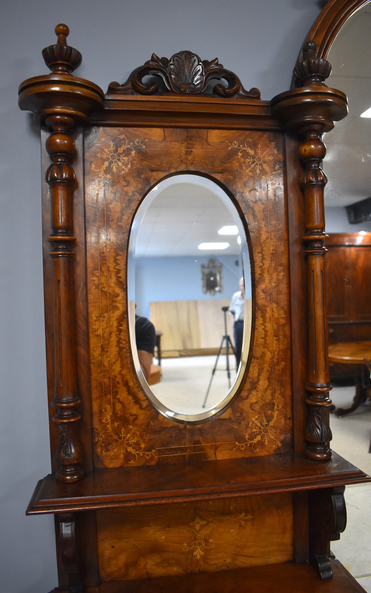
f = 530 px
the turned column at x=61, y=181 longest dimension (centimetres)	87
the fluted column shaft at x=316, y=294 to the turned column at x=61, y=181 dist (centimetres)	56
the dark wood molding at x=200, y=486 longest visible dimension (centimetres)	62
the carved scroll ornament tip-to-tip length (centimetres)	30
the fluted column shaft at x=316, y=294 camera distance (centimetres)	109
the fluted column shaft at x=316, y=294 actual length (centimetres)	69
